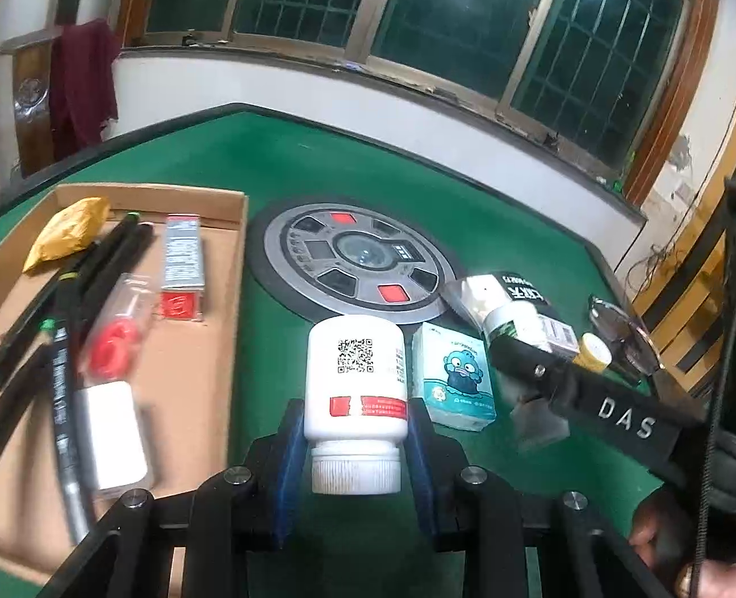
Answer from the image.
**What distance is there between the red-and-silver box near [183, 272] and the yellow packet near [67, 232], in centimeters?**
approx. 10.6 centimeters

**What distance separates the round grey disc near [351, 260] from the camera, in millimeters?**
approx. 310 millimeters

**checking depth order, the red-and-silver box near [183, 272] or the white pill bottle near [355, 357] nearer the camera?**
the white pill bottle

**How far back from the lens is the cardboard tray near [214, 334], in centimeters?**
approx. 20.2 centimeters

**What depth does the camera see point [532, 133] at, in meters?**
approx. 1.159 meters

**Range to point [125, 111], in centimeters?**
approx. 129.2 centimeters

